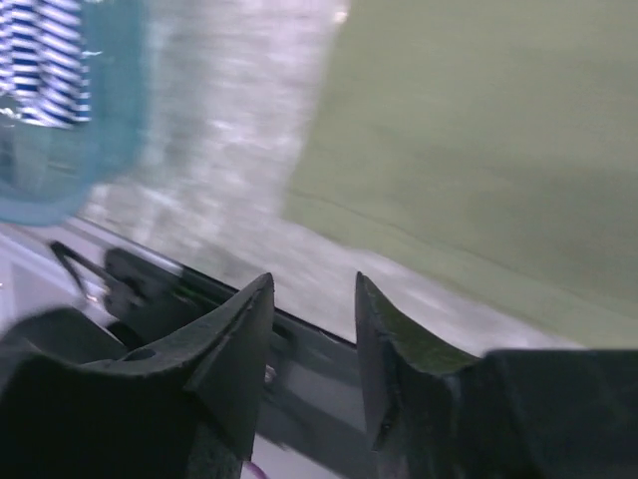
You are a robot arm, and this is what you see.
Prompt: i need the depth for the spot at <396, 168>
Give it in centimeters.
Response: 23.9 centimeters

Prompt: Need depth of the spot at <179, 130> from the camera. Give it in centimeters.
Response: 29.9 centimeters

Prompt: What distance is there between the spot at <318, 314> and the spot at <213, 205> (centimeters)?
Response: 11.7 centimeters

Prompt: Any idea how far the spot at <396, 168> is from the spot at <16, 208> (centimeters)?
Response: 27.3 centimeters

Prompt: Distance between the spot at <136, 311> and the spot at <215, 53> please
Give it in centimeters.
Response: 19.9 centimeters

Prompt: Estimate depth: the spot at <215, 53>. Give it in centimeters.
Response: 26.9 centimeters

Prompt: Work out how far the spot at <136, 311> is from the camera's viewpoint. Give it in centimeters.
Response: 29.9 centimeters

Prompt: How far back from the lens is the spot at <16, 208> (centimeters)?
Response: 28.2 centimeters

